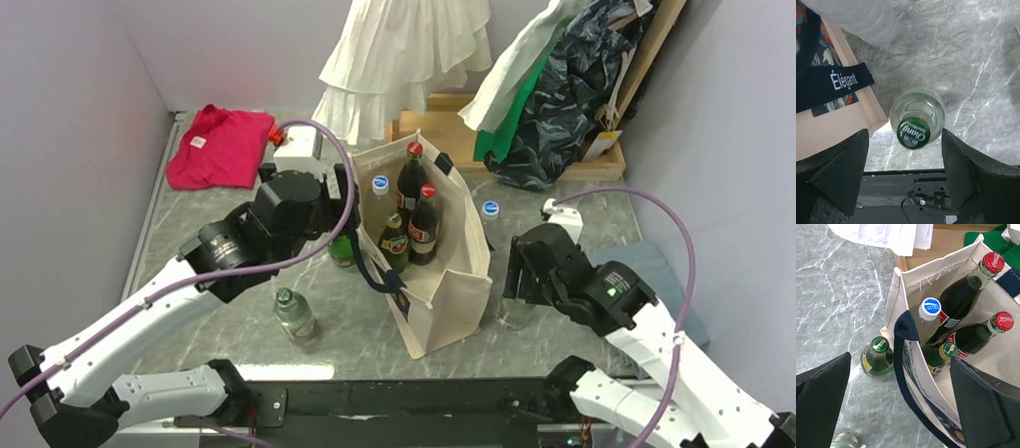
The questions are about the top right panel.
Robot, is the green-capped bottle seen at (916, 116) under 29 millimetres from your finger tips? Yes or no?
Yes.

